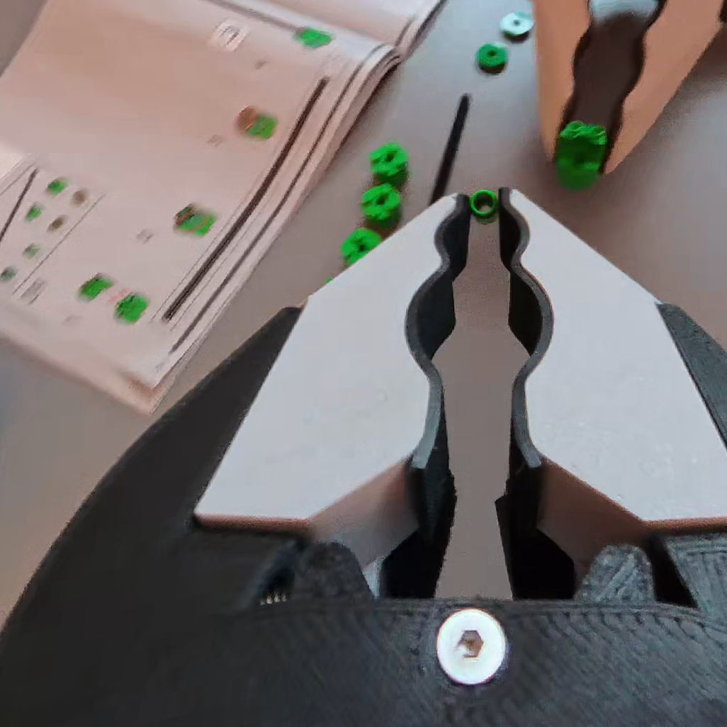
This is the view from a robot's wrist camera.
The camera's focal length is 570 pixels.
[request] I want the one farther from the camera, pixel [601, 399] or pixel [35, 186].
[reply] That's pixel [35, 186].
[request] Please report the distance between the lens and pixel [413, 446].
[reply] Its depth is about 7.6 centimetres.
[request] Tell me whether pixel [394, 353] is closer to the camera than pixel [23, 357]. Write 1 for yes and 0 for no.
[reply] 1
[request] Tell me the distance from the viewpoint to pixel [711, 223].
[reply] 21.1 centimetres.
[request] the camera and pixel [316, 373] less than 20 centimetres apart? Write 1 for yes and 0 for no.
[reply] 1
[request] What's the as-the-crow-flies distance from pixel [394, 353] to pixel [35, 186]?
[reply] Straight line: 26.0 centimetres.
